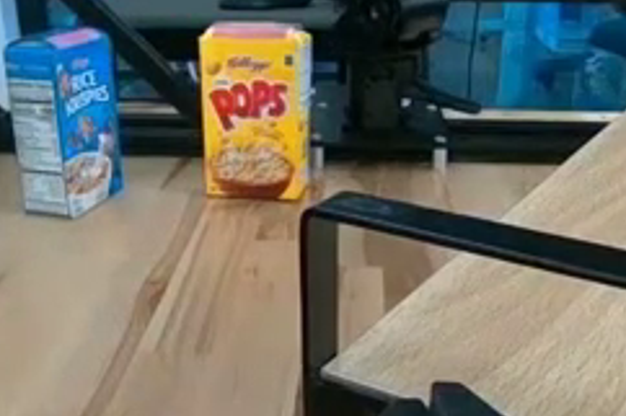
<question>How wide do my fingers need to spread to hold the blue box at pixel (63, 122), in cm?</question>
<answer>7.8 centimetres</answer>
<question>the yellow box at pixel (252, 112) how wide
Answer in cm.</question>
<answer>8.0 centimetres</answer>
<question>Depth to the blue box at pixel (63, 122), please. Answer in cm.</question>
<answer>58.0 centimetres</answer>
